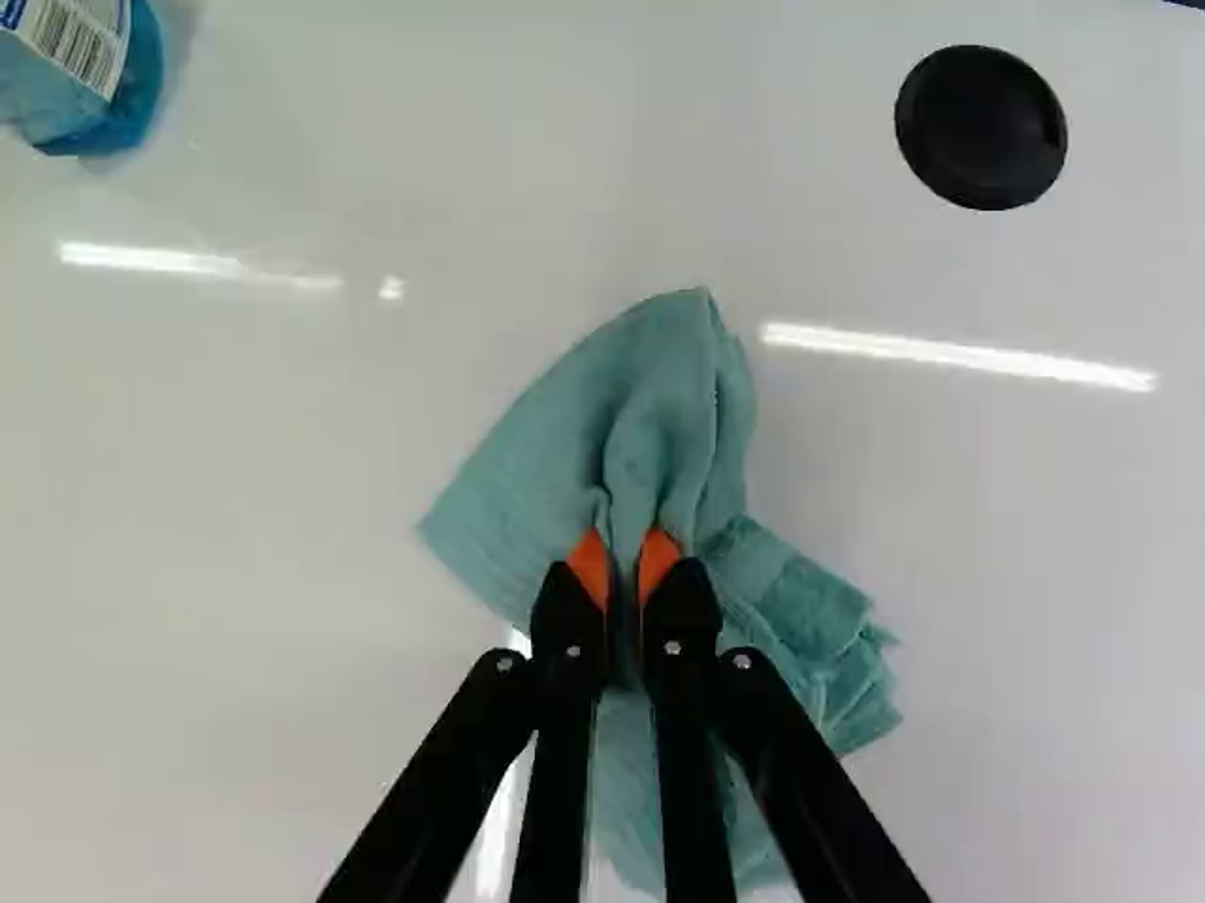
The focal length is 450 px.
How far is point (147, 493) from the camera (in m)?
0.193
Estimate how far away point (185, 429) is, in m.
0.196
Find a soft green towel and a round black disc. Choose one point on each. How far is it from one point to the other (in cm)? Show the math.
Soft green towel: pixel (626, 441), depth: about 15.7 cm
Round black disc: pixel (981, 123), depth: about 21.9 cm
Gap across the image: about 24.3 cm
Depth gap = 21.9 - 15.7 = 6.2 cm
Straight-line distance = sqrt(gap across the image^2 + depth gap^2) = sqrt(24.3^2 + 6.2^2) = 25.1 cm
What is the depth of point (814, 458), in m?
0.213
